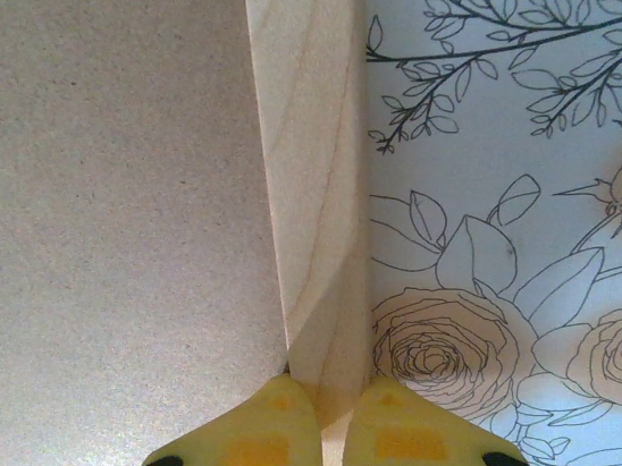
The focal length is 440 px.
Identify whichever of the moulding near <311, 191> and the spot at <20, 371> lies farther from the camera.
the spot at <20, 371>
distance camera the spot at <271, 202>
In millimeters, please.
83 mm
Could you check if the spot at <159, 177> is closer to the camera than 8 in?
yes
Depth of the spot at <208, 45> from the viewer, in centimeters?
7.7 cm
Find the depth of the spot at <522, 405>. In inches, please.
3.8 in
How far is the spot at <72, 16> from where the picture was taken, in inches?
3.1 in
